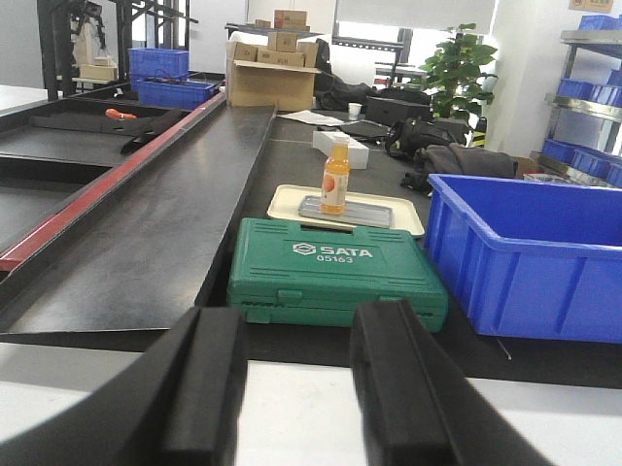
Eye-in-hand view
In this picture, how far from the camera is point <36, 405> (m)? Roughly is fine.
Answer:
0.61
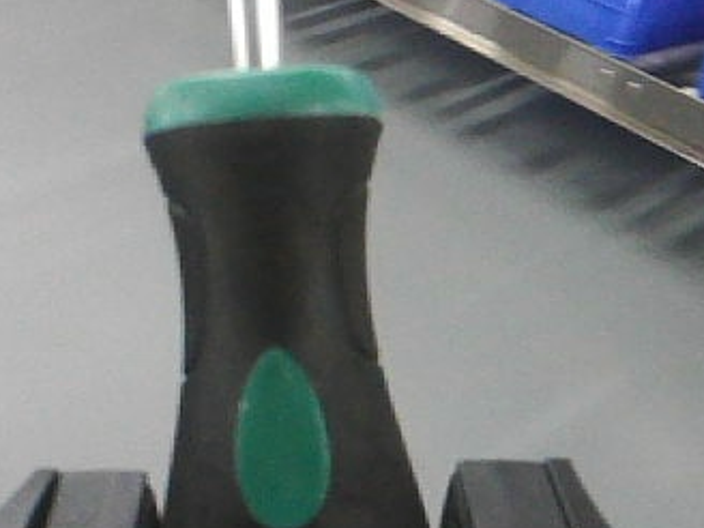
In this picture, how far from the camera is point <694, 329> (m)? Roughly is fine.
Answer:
1.87
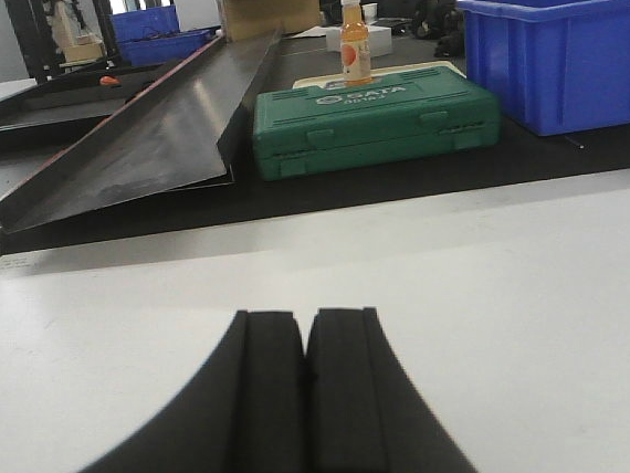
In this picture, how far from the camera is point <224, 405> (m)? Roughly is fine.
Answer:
0.09
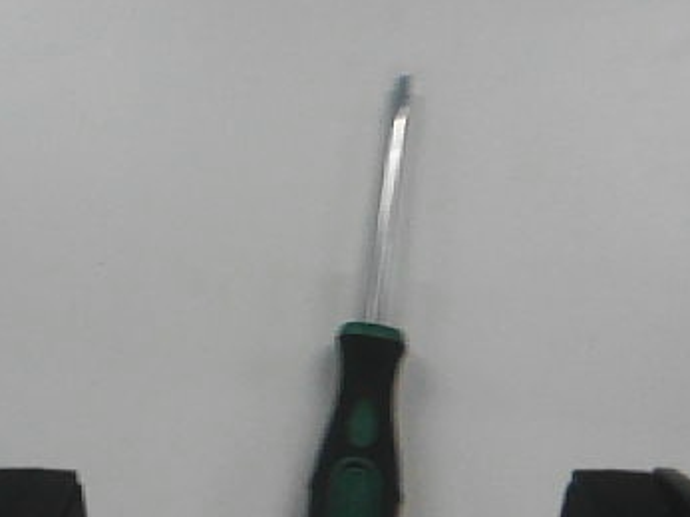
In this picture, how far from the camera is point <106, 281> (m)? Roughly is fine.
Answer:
0.38
